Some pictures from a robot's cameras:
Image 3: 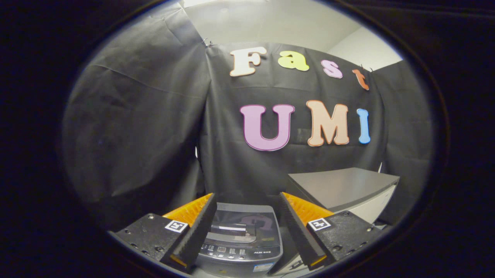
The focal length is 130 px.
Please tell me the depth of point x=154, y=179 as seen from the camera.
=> 33.7cm
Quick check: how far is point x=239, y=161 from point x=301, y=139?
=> 33.8cm
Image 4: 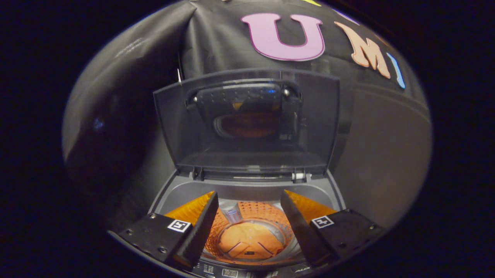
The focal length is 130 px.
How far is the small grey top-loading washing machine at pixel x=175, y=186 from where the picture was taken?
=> 22.9cm
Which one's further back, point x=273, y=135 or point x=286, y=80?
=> point x=273, y=135
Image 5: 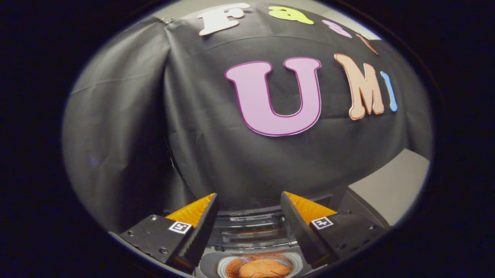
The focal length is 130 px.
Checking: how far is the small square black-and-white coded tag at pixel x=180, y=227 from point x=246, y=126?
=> 37.7cm
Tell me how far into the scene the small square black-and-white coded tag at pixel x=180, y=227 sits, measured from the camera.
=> 6.1cm
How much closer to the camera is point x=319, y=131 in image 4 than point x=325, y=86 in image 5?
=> 12.9cm
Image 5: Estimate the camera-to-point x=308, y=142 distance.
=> 40.9cm
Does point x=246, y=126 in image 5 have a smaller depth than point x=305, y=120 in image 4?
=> no
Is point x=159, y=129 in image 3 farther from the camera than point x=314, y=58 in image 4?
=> yes
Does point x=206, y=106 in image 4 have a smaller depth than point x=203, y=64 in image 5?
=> yes
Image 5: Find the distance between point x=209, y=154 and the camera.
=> 42.8cm
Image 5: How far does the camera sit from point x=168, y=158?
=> 36.8cm
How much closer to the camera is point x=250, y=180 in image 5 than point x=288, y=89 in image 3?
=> 15.8cm
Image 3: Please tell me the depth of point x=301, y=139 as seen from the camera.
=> 60.1cm
